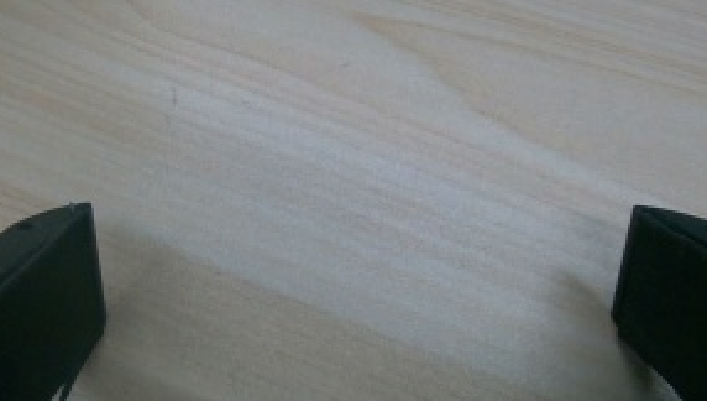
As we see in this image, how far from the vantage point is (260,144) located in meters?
0.112

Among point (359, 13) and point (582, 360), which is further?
point (359, 13)

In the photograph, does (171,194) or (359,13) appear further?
(359,13)

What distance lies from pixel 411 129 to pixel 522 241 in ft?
0.105

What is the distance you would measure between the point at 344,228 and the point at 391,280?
0.044ft

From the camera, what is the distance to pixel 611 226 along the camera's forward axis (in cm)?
10.9

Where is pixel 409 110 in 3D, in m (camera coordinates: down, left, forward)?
(-0.020, -0.012, 0.119)

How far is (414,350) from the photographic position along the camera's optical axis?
96 millimetres

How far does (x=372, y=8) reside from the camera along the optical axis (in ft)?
0.431

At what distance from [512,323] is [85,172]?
0.088 metres

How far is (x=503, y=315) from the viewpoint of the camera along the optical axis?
0.100 metres

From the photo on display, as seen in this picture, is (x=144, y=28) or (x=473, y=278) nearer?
(x=473, y=278)

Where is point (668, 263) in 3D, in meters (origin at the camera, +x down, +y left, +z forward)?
(0.009, -0.044, 0.079)

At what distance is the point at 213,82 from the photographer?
0.389ft

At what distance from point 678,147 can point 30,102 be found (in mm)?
140

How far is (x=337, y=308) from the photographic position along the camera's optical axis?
0.098 meters

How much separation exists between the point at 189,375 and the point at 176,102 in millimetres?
58

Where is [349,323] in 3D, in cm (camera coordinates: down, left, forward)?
(2.2, 0.1, 9.7)

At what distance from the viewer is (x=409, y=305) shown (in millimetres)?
99

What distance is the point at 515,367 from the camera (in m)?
0.096

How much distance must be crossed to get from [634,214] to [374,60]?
0.064 meters
